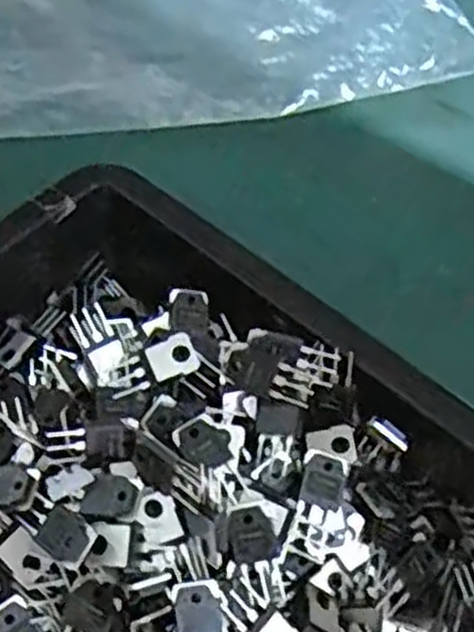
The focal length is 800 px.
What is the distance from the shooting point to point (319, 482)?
0.28 meters

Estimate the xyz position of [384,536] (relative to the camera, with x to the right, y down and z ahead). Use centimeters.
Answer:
(5.2, 7.9, 28.9)

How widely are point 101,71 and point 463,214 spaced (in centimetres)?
23.2

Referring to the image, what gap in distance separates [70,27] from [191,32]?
7.9 centimetres

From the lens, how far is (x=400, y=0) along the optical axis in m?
0.53

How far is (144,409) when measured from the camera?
29.5 cm

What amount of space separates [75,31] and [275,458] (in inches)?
13.88

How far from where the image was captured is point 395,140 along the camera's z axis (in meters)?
0.47

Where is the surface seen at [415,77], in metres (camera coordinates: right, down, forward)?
(0.100, -0.135, 0.486)

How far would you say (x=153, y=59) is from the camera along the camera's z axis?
0.51 metres

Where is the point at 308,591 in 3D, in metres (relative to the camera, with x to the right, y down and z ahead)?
(0.025, 0.098, 0.282)

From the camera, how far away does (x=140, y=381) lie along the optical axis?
0.969 feet

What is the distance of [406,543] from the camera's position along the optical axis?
0.959ft

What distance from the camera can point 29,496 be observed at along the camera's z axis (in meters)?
0.27

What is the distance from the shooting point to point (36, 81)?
0.50m

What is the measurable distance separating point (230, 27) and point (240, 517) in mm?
361

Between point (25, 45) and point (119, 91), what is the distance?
0.08m
